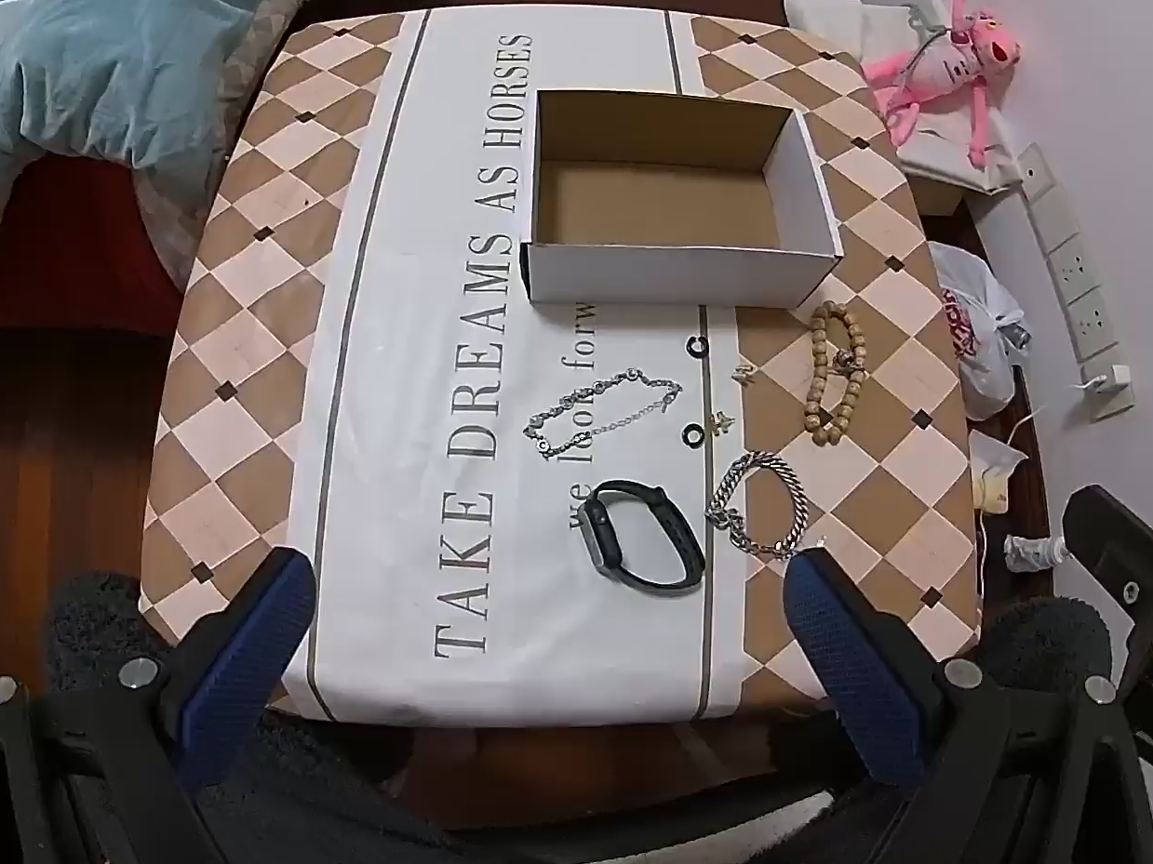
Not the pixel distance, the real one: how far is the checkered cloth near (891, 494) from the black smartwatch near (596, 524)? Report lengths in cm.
19.2 centimeters
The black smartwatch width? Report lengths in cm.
5.6 centimeters
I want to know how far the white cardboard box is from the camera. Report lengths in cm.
37.5 centimeters
